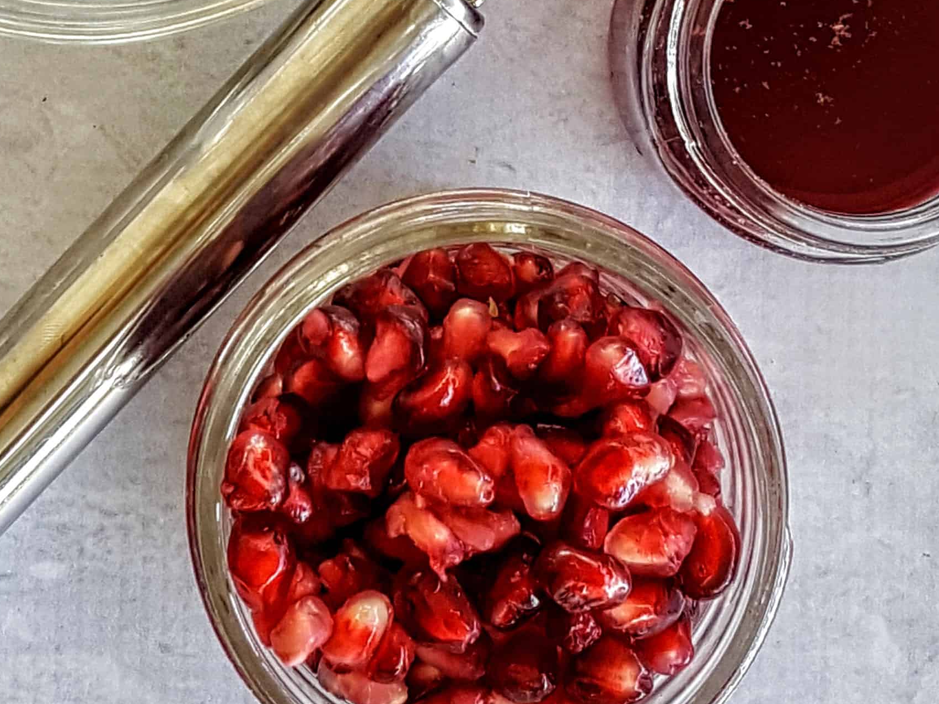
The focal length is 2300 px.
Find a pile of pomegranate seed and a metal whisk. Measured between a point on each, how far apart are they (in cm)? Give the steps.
Pile of pomegranate seed: pixel (481, 495), depth: about 29.3 cm
Metal whisk: pixel (420, 4), depth: about 30.0 cm
Offset in the image plane: about 6.3 cm
Depth offset = 30.0 - 29.3 = 0.7 cm
Total distance = sqrt(offset in the image plane^2 + depth offset^2) = sqrt(6.3^2 + 0.7^2) = 6.3 cm
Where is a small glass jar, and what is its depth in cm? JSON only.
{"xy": [741, 498], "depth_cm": 31.6}
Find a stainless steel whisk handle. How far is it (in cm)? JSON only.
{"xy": [128, 290], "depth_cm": 30.8}
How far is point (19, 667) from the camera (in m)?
0.34
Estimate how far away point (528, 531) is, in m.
0.30
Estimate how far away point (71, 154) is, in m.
0.34
